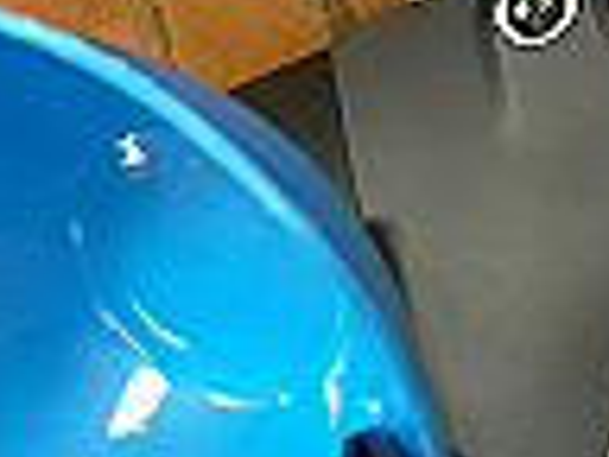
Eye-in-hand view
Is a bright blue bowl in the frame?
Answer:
yes
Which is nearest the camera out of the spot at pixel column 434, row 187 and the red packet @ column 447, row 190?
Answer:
I can't tell, because I don't see any red packet.
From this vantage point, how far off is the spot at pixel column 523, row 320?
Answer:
Approximately 41.8 cm.
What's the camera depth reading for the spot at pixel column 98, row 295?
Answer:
Close to 19.0 cm.
